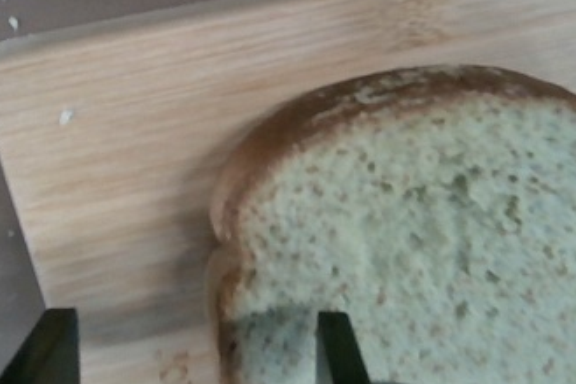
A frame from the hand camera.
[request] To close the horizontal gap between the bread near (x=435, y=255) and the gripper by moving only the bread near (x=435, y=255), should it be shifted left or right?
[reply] left
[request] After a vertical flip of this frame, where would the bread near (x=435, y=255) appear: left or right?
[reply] right
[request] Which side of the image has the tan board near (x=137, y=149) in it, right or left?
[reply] left
